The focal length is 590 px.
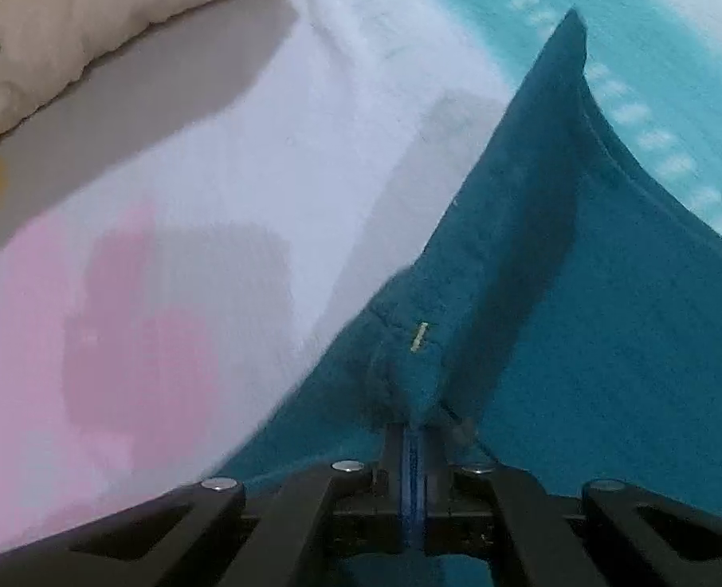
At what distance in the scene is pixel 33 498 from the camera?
0.30 m

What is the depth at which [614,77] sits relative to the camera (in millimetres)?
279

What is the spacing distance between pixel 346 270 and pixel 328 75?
0.459 feet

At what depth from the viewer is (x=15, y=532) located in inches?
11.74

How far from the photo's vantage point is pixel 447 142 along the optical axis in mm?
307

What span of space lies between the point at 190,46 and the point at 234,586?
0.40 m

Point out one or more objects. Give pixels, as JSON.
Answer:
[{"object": "pants", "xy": [489, 258]}, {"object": "bedsheet", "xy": [51, 299]}]

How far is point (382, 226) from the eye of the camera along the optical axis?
0.30m

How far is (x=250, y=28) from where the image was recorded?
1.238ft

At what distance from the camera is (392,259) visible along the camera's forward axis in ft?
0.94

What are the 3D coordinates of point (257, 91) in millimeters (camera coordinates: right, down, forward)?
(-68, -131, 366)

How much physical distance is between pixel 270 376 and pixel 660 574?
0.777ft

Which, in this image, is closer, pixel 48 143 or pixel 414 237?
pixel 414 237

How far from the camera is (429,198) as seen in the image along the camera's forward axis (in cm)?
29.6

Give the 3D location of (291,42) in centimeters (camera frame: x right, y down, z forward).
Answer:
(-5.0, -16.9, 37.4)

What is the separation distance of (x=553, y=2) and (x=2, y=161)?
416 mm
